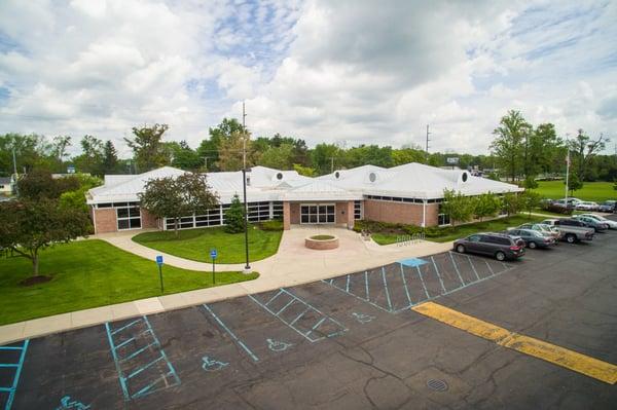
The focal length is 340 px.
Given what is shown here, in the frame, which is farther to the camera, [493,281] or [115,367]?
[493,281]

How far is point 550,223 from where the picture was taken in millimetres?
32719

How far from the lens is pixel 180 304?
49.5ft

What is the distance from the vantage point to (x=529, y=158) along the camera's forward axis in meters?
58.7

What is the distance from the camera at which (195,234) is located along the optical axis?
30.9 metres

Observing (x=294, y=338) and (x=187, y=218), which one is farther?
(x=187, y=218)

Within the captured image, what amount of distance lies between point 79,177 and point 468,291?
55.7 meters

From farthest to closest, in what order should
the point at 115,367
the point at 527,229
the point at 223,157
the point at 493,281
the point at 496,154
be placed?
the point at 223,157 > the point at 496,154 > the point at 527,229 > the point at 493,281 > the point at 115,367

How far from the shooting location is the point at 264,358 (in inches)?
425

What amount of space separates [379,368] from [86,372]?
28.7 feet

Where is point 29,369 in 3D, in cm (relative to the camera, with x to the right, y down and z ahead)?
(-852, 502, 1040)

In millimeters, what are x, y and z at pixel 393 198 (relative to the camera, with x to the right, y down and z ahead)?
(8598, -625, 34531)

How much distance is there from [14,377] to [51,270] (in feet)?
39.9

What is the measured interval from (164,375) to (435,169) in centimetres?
3598

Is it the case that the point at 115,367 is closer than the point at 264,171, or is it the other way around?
the point at 115,367

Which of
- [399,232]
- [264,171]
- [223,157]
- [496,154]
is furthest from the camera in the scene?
[223,157]

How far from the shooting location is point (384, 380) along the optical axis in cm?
956

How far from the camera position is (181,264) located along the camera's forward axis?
70.0ft

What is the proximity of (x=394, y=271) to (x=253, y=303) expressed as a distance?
8.85m

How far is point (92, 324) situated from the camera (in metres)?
13.3

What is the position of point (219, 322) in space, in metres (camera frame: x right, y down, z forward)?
(-3.51, 4.62, 13.43)

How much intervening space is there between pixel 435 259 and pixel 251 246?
13.3 meters

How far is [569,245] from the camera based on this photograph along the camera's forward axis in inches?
1069
